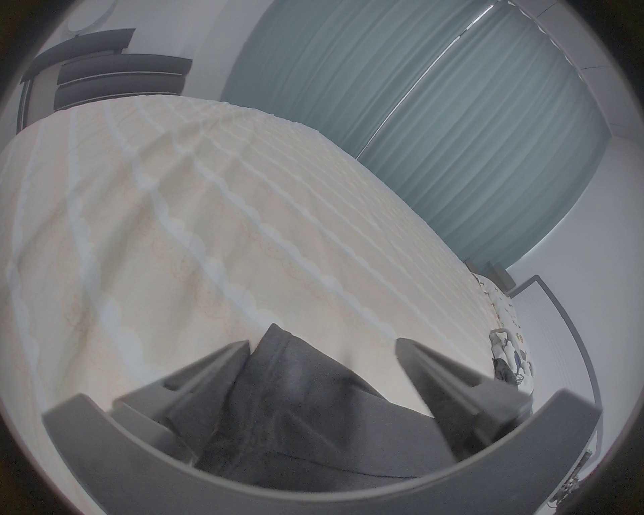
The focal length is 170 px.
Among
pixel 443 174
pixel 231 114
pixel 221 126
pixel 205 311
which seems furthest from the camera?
pixel 443 174

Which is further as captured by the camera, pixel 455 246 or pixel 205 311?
pixel 455 246

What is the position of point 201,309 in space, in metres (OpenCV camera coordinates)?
(-0.080, 0.034, 0.100)

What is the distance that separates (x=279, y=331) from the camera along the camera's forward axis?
0.121 m

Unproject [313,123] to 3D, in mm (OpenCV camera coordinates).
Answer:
(-61, -1101, 1205)

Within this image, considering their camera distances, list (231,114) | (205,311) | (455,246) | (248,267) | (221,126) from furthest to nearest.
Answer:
(455,246) → (231,114) → (221,126) → (248,267) → (205,311)

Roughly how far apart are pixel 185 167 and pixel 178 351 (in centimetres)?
20.1

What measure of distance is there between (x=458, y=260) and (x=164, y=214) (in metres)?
1.284

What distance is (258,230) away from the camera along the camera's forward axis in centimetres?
17.5

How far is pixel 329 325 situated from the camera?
151 millimetres

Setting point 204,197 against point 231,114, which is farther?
point 231,114

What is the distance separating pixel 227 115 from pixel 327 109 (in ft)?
3.729

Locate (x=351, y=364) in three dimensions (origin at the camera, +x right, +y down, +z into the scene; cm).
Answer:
(2.6, 9.3, 13.5)

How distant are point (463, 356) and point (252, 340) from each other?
15.04 inches

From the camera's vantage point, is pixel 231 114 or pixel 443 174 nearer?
pixel 231 114

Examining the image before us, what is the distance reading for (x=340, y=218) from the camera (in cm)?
29.6

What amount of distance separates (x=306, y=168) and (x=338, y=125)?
115.6 cm

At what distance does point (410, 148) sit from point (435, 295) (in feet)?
4.007

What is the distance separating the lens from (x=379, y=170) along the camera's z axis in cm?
124.0

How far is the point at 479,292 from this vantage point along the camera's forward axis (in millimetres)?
748

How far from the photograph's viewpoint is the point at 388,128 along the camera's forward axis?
1.040 meters

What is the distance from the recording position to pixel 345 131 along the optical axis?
3.819 feet

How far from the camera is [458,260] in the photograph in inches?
35.00
